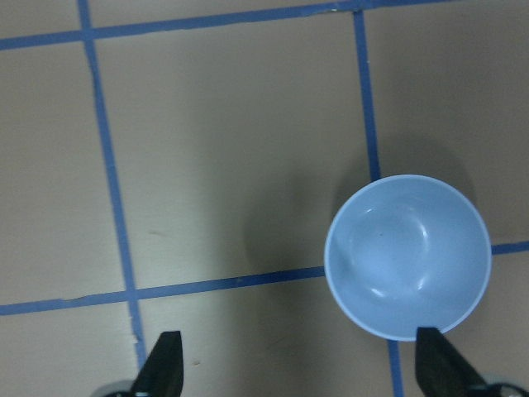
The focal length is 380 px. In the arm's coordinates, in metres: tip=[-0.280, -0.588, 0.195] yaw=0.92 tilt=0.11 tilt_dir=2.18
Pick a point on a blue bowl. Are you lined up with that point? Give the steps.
Blue bowl: pixel (408, 255)
Where the gripper would land: (275, 259)
Offset right in the picture ≈ 0.124 m
Offset up in the picture ≈ 0.001 m
Picture right, in the arm's axes = (cos(yaw), sin(yaw)) = (cos(0.92), sin(0.92)) = (0.606, 0.796)
Picture up, in the arm's axes = (-sin(yaw), cos(yaw)) = (-0.796, 0.606)
Move = offset right × picture right + offset up × picture up = 0.124 × (0.606, 0.796) + 0.001 × (-0.796, 0.606) = (0.074, 0.099) m
Goal = tip + move = (-0.280, -0.588) + (0.074, 0.099) = (-0.206, -0.489) m
Length of the move = √(0.074² + 0.099²) = 0.124 m
Lined up (within 0.02 m)? 0.124 ≥ 0.02, so no
